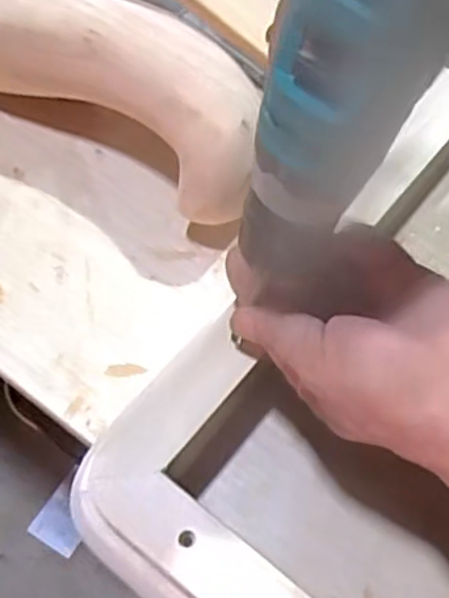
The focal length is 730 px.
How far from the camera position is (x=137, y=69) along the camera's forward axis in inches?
17.63

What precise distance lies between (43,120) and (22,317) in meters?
0.153

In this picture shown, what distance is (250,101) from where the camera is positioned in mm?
439

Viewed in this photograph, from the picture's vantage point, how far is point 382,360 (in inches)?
12.30

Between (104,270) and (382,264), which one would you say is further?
(104,270)

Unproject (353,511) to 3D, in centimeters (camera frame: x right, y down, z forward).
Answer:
(7.3, 12.0, 41.5)

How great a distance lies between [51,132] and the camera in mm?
530

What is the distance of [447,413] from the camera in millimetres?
303

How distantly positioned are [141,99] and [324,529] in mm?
276

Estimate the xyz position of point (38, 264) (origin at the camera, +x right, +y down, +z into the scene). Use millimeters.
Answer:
(-119, -22, 481)

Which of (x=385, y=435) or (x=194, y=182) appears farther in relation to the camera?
(x=194, y=182)

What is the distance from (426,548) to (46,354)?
248mm

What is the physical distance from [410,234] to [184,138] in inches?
6.75

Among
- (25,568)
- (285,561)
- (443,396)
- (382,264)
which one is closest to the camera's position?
(443,396)

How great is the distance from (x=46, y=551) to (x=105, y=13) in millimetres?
965

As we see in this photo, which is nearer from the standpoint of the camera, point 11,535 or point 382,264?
point 382,264

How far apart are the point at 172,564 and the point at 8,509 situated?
3.195 feet

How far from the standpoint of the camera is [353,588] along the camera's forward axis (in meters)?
0.398

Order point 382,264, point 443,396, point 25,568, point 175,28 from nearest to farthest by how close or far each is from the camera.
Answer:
point 443,396 → point 382,264 → point 175,28 → point 25,568

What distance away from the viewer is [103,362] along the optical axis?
452 millimetres

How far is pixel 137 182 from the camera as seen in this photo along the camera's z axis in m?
0.517

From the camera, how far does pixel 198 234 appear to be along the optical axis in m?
0.492

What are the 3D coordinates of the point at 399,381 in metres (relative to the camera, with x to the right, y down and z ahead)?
(0.075, 0.035, 0.309)
